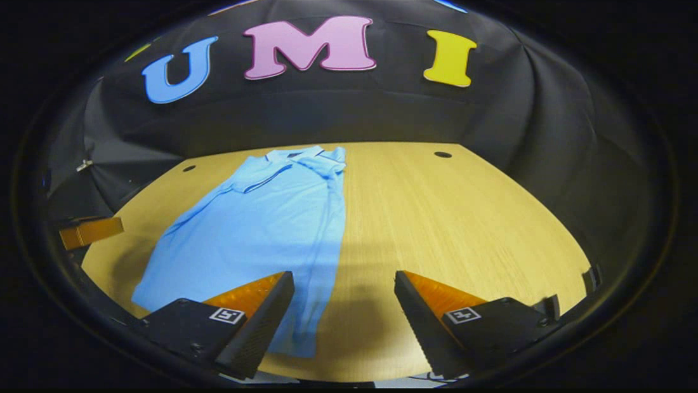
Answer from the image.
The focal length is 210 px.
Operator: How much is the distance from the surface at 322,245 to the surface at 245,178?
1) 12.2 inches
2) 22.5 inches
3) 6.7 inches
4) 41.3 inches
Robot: 1
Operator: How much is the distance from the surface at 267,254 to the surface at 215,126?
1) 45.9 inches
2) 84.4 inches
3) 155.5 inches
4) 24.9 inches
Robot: 4
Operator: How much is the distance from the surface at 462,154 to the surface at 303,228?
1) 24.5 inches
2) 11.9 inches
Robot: 1
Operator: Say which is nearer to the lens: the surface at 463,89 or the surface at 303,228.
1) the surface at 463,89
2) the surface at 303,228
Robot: 2
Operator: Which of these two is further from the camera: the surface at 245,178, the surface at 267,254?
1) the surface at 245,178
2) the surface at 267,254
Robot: 1
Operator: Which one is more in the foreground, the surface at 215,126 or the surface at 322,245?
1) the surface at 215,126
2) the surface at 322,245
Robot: 2
